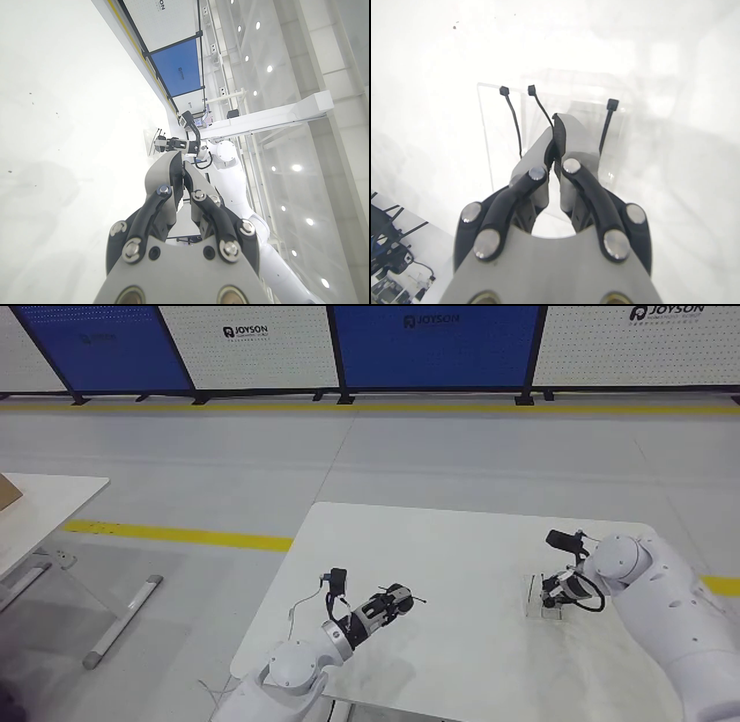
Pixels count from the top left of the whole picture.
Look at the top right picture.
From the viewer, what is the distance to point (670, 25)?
0.080 m

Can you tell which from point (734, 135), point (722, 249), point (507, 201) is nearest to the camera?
point (507, 201)

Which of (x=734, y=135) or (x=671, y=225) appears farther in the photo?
(x=671, y=225)

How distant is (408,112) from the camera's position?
0.712 feet

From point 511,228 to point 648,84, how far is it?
109 millimetres

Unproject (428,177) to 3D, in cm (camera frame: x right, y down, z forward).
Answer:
(-20.5, 3.9, 28.3)

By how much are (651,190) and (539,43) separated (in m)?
0.142

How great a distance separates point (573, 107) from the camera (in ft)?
0.414

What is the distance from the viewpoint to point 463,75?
0.493 feet

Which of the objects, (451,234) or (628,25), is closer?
(628,25)

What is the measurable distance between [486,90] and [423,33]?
0.080 meters

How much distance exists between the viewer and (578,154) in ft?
0.266

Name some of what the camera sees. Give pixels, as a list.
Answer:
- clear stand (488, 134)

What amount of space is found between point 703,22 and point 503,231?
0.444 feet

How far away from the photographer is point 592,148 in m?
0.083

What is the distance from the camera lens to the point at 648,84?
3.93 inches

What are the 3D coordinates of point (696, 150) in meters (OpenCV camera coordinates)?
(0.094, -0.002, 0.110)

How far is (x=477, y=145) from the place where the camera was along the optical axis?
195 millimetres
